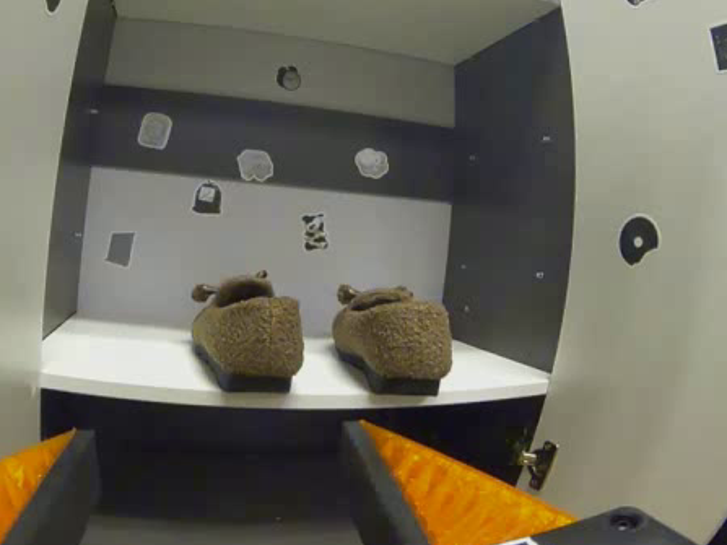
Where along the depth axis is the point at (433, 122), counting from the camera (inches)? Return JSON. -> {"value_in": 29.4}
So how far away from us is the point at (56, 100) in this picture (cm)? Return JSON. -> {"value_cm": 30.0}
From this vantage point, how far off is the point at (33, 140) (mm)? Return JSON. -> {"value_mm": 269}
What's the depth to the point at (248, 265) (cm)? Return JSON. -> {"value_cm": 67.8}
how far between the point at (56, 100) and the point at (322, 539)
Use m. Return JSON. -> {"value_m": 0.562}
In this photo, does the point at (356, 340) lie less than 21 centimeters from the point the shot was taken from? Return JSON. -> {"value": false}
